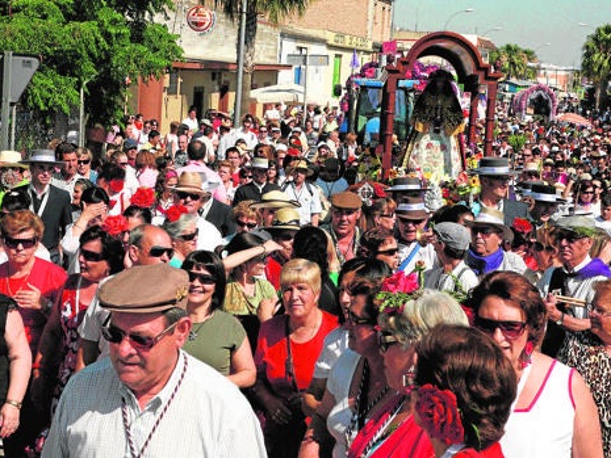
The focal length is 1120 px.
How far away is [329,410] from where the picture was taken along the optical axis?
491 cm

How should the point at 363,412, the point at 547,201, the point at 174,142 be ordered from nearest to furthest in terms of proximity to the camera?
1. the point at 363,412
2. the point at 547,201
3. the point at 174,142

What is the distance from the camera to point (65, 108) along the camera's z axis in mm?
19667

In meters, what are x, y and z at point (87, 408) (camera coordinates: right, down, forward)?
(-0.74, 0.61, 3.80)

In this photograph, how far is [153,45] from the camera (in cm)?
2286

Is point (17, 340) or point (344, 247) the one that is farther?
point (344, 247)

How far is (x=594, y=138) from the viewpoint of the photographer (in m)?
35.6

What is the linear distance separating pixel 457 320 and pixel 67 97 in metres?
17.0

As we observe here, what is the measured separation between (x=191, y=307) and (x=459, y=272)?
212 centimetres

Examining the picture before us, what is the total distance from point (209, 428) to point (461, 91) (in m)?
19.1

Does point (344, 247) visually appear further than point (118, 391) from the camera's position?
Yes

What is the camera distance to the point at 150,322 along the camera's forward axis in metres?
3.76

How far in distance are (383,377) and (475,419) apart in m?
1.43

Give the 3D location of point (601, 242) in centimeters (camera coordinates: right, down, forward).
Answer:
(205, 9, 780)

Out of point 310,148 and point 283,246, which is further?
point 310,148

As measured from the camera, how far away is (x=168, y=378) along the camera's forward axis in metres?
3.82

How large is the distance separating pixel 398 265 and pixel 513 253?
89 cm

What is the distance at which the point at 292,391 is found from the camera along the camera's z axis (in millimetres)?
6191

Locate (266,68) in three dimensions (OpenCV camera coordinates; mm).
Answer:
(-1720, -6993, 48987)

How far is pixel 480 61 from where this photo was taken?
18620mm

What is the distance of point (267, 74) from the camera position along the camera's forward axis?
171ft

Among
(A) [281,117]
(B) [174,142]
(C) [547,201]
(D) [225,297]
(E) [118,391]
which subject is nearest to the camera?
(E) [118,391]

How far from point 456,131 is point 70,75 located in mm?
7521
